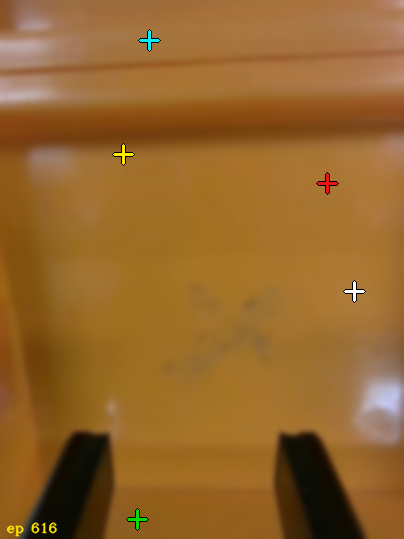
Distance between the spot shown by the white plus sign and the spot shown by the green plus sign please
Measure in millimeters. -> Looks like 225 mm.
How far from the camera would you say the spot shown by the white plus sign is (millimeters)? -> Approximately 239 mm.
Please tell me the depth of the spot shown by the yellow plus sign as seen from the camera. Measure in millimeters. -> Its depth is about 219 mm.
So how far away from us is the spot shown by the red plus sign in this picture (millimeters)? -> Approximately 221 mm.
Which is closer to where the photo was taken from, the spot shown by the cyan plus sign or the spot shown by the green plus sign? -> The spot shown by the cyan plus sign, by the look of it.
